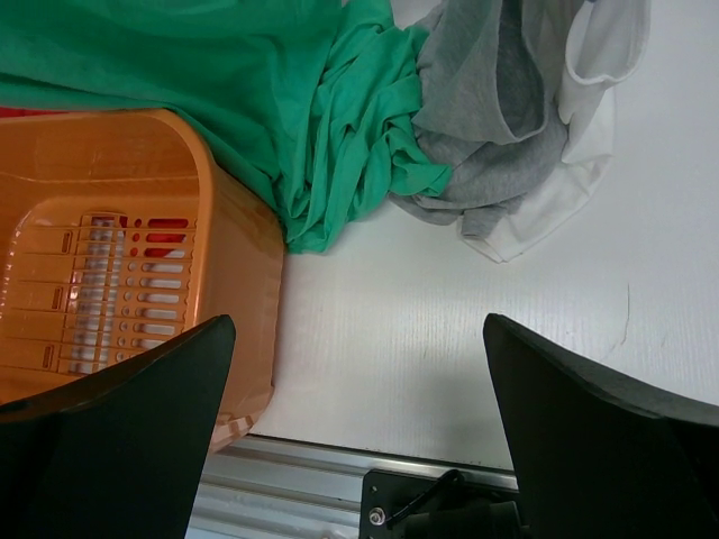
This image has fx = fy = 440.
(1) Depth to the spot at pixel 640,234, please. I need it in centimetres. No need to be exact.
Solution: approximately 36 centimetres
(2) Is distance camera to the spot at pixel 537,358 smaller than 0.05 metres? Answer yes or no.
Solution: no
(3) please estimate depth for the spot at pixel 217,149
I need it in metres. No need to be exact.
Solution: approximately 0.31 metres
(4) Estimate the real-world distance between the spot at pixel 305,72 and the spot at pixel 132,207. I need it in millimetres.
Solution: approximately 245 millimetres
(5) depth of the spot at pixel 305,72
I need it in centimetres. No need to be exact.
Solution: approximately 38 centimetres
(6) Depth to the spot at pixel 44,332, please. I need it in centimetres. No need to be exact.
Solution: approximately 48 centimetres
